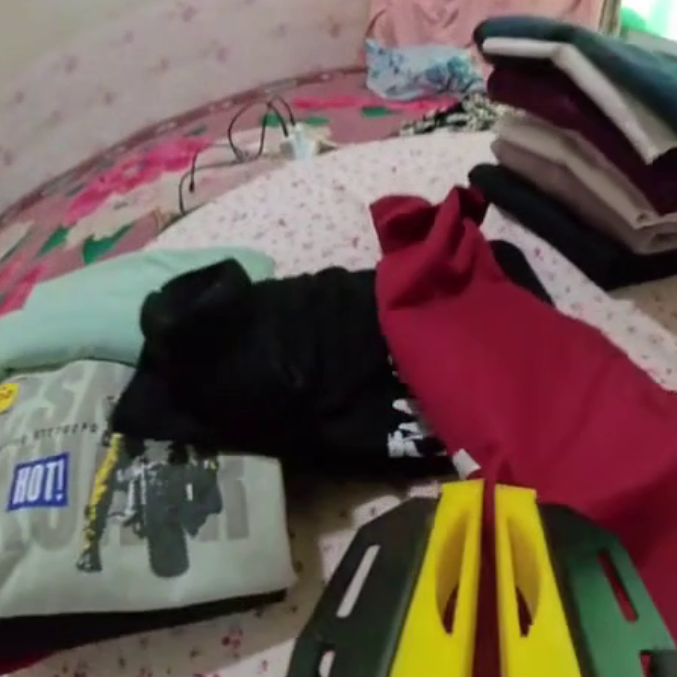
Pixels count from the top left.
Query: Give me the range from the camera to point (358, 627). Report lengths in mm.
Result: 69 mm
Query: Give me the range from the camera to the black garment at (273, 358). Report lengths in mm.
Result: 220 mm
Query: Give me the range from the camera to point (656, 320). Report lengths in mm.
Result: 326 mm
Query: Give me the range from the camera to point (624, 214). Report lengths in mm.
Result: 322 mm
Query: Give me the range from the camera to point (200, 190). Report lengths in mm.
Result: 862 mm
